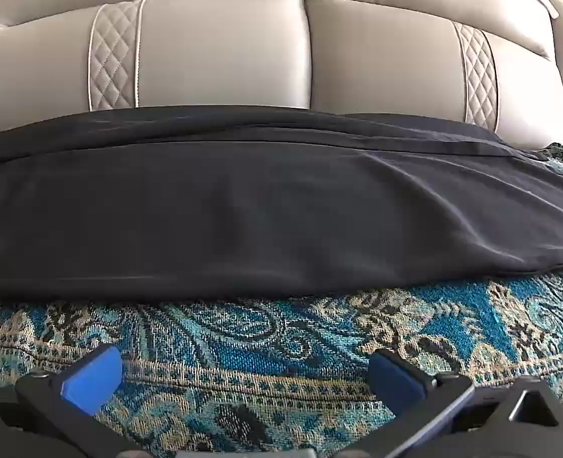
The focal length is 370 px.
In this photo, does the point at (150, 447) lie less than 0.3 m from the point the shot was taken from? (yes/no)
yes
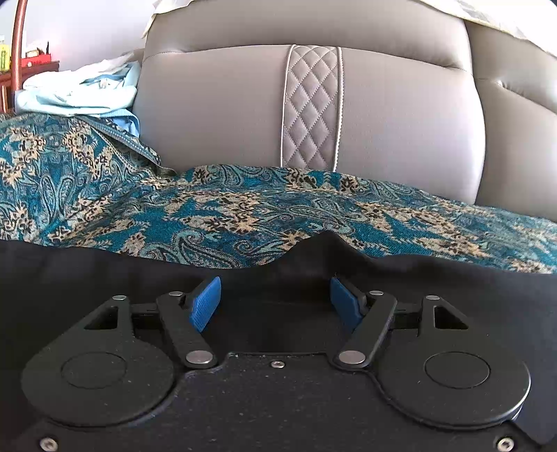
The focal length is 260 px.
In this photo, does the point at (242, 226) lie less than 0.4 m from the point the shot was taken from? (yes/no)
yes
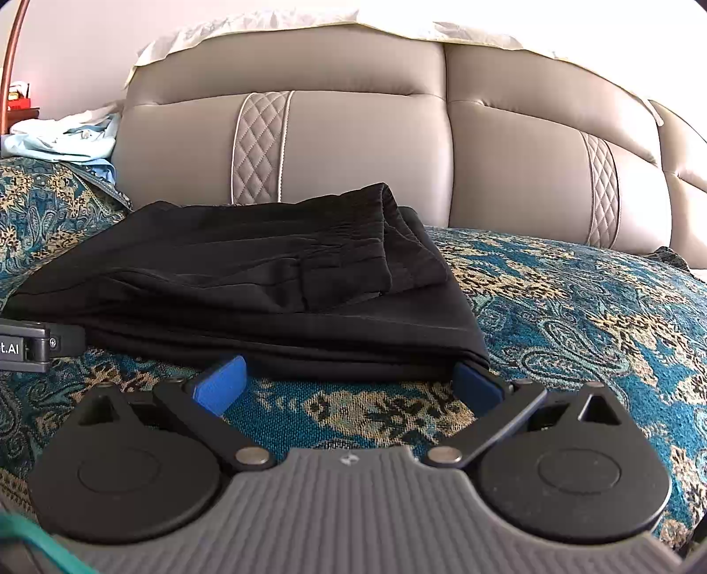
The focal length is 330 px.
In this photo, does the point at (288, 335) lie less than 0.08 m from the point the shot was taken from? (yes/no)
no
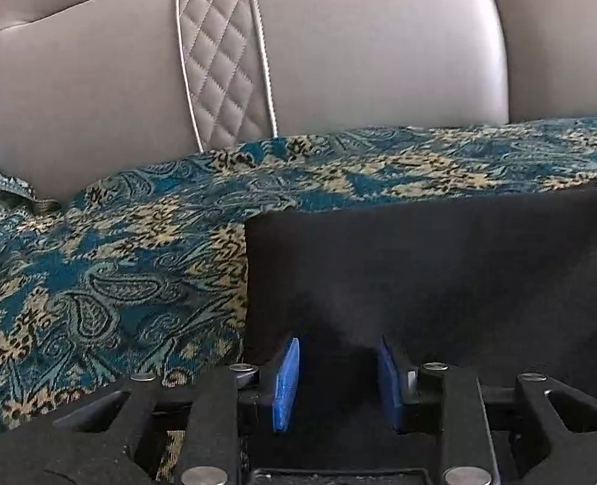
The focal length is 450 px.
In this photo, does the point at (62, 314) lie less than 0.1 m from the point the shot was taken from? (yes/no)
no
